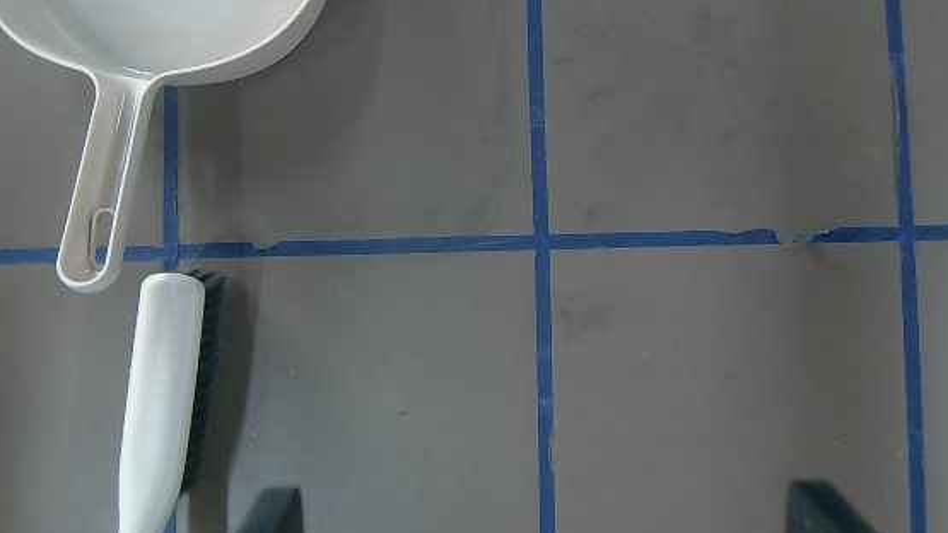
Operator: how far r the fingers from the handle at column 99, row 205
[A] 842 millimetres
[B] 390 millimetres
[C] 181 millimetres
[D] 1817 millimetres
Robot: [B]
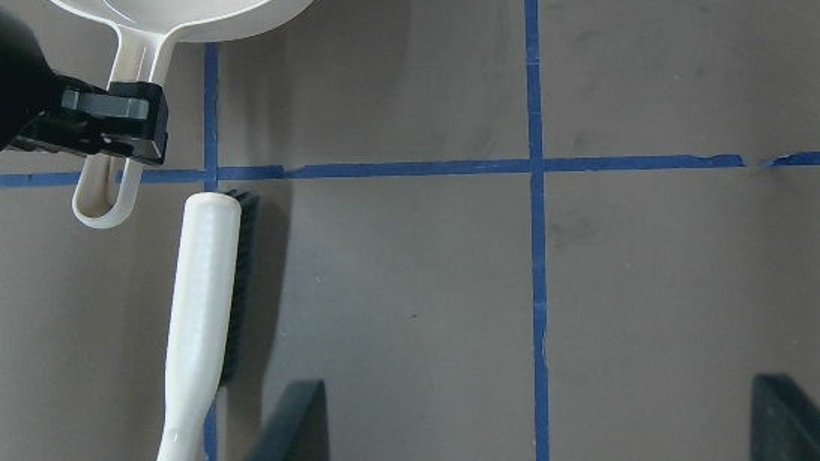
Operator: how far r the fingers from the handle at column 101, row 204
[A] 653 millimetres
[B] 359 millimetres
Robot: [B]
